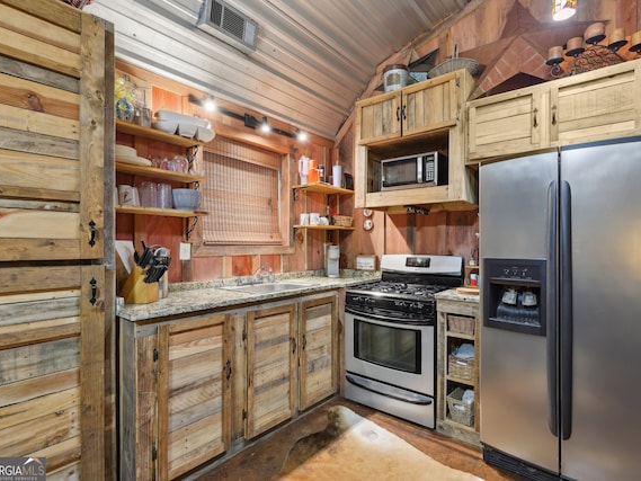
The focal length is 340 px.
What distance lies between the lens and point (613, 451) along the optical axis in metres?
1.61

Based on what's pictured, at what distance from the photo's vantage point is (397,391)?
2.53m

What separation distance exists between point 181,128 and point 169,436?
72.0 inches

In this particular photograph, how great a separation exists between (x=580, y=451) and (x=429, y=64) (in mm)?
3053

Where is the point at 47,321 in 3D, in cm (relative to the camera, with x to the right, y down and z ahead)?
(-119, 35, 152)

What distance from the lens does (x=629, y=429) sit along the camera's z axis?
5.14ft

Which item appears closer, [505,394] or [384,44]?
[505,394]

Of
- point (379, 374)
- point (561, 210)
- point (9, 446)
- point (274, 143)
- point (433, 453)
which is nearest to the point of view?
point (9, 446)

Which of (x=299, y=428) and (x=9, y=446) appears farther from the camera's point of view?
(x=299, y=428)

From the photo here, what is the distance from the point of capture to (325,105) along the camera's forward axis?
3411mm

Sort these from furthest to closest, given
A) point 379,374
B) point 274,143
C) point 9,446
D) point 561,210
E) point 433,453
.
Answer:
point 274,143, point 379,374, point 433,453, point 561,210, point 9,446

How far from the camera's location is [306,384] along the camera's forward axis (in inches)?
103

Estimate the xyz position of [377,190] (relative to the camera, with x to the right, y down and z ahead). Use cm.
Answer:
(55, -47, 316)

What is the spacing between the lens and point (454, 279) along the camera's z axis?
2.87m

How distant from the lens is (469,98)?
256cm

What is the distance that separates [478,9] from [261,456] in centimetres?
389

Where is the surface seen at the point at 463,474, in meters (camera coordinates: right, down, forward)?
(0.84, 1.38, 1.94)

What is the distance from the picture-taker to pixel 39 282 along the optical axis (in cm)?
151

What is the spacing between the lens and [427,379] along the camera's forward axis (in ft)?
7.84

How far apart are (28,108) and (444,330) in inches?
102

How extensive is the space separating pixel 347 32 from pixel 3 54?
2368 mm

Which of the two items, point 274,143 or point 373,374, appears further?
point 274,143

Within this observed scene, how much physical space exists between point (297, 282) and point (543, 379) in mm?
1998
